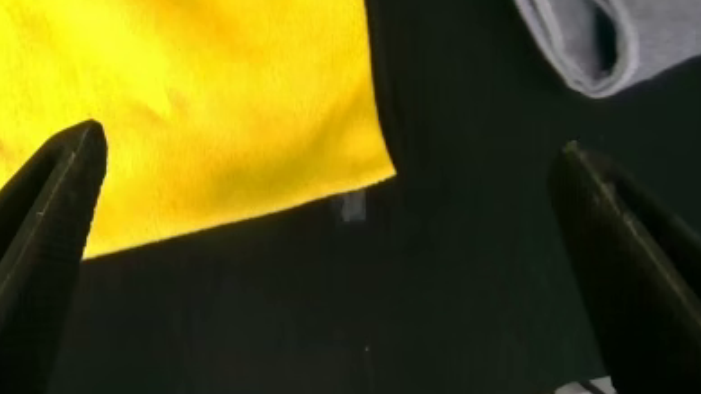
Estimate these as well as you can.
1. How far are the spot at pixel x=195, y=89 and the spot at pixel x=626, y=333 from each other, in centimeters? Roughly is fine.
20 cm.
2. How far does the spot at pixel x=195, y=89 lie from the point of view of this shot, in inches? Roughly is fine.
10 in.
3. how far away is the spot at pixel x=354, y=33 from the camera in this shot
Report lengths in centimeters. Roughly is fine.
28 cm.
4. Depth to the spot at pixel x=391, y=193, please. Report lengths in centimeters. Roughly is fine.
32 cm.
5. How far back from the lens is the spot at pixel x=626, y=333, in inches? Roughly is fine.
5 in.
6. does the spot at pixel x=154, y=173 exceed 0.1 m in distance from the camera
Yes.
